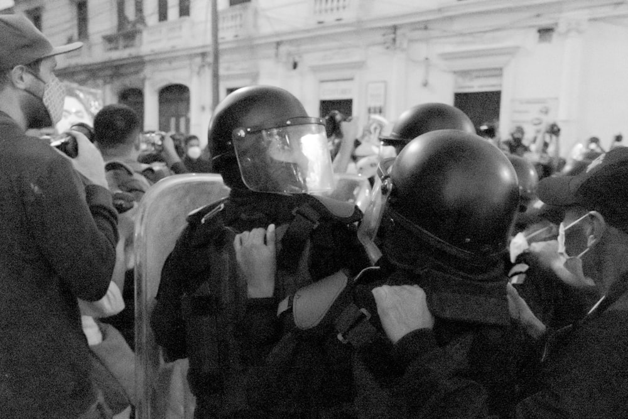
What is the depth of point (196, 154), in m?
4.893
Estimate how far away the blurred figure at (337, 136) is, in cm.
336.9
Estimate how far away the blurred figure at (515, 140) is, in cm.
514.5
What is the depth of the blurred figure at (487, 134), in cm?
378.7
